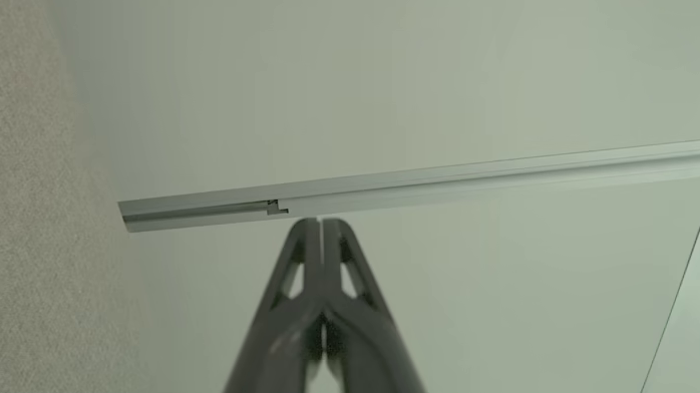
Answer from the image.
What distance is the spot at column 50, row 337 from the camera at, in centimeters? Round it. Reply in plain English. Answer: Looking through the camera, the spot at column 50, row 337 is about 27 centimeters away.
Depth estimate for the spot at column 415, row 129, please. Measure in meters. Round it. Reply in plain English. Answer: The spot at column 415, row 129 appears at a camera distance of 0.60 meters.
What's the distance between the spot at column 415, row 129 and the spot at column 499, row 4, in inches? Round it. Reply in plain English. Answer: The spot at column 415, row 129 and the spot at column 499, row 4 sit about 7 inches from each other.
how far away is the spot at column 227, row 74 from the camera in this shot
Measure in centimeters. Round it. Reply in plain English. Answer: The spot at column 227, row 74 is at a depth of 54 centimeters.
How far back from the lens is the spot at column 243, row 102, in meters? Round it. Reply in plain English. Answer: Seen from the camera, the spot at column 243, row 102 lies at a depth of 0.56 meters.
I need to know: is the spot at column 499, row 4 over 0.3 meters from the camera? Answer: yes
